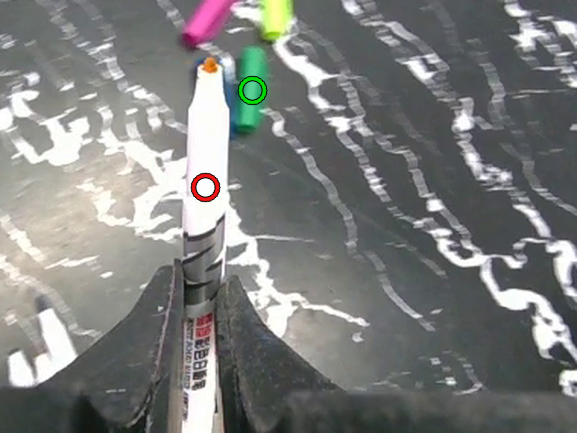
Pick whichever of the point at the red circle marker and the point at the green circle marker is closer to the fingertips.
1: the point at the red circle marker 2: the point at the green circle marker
1

